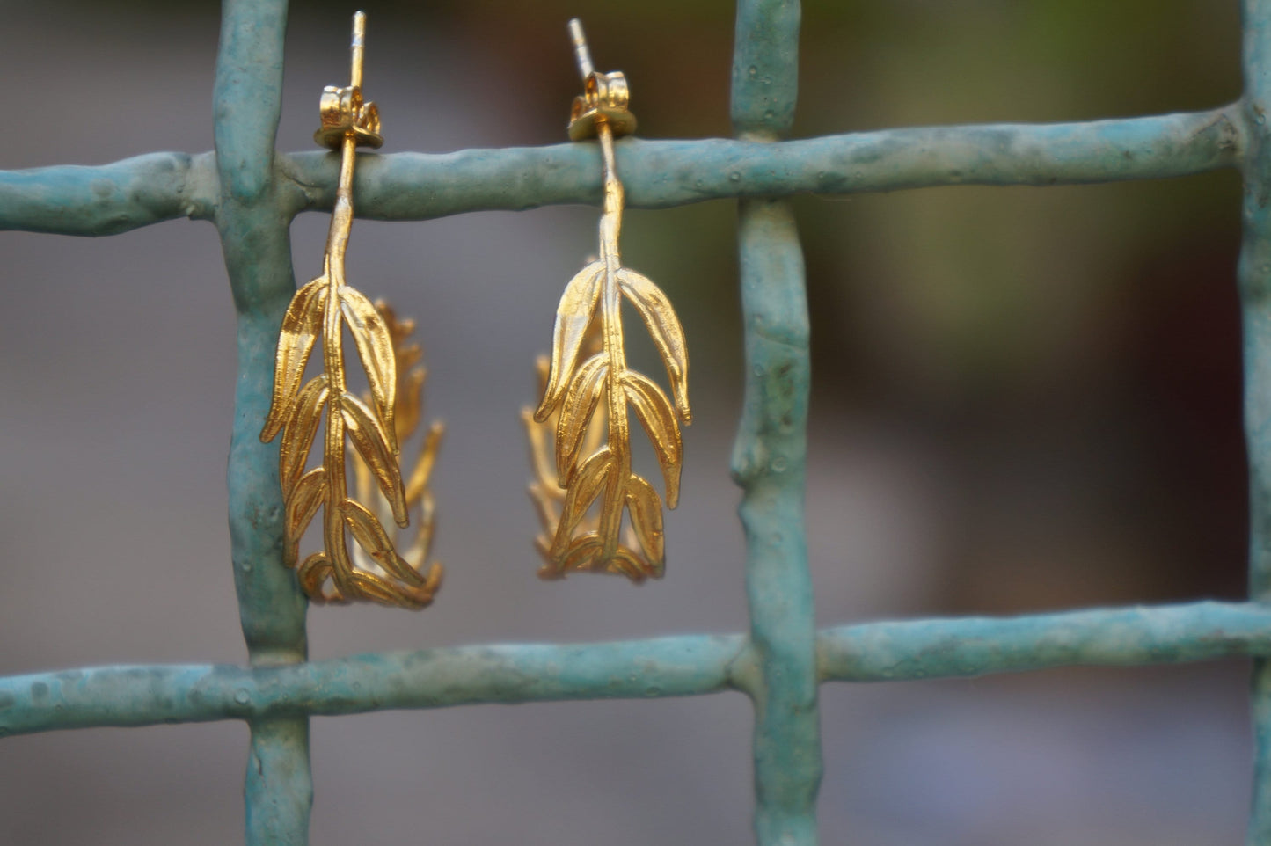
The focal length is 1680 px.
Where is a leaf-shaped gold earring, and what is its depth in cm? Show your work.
Position in the image: (347, 408)
Edges: (357, 17), (357, 596)
Apparent size = 596 - 17 = 579 px
True size: about 4.1 cm
Depth = focal length * true size / apparent size = 1680 * 4.1 / 579 = 11.9 cm
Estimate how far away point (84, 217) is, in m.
0.119
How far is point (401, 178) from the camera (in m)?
0.121
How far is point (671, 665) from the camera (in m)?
0.123
